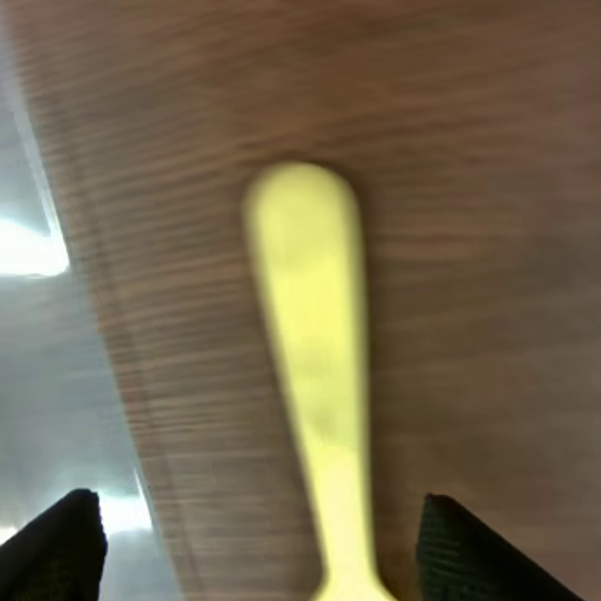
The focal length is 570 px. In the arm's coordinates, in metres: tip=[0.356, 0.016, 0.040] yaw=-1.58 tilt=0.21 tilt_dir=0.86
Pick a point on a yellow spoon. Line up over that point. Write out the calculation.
Yellow spoon: at (305, 243)
Going straight down, the gripper lands at: (293, 392)
Offset right in the picture ≈ 0.002 m
Offset up in the picture ≈ 0.038 m
Picture right, in the arm's axes = (cos(yaw), sin(yaw)) = (cos(-1.58), sin(-1.58)) = (-0.009, -1.000)
Picture up, in the arm's axes = (-sin(yaw), cos(yaw)) = (1.000, -0.009)
Move = offset right × picture right + offset up × picture up = 0.002 × (-0.009, -1.000) + 0.038 × (1.000, -0.009) = (0.038, -0.002) m
New position = tip + move = (0.356, 0.016) + (0.038, -0.002) = (0.394, 0.014) m
Distance to move = √(0.038² + (-0.002)²) = 0.038 m
Lined up to begin with (within 0.02 m)? 0.038 ≥ 0.02, so no
